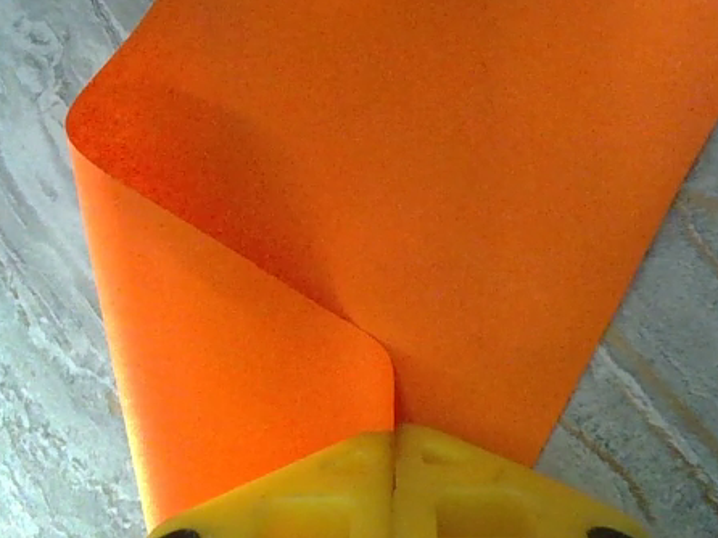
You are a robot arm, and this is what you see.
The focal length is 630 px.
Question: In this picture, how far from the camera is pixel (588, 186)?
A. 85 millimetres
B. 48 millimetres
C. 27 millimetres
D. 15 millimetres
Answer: A.

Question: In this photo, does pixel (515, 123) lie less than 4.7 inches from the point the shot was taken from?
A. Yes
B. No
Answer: A.

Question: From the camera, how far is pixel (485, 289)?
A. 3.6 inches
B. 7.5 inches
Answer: A.

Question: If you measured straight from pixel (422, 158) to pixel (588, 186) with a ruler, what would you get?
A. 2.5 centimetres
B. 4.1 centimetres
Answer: A.

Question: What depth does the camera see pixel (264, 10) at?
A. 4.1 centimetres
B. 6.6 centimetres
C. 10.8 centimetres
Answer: C.

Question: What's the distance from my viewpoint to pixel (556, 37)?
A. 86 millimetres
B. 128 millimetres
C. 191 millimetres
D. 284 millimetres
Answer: A.

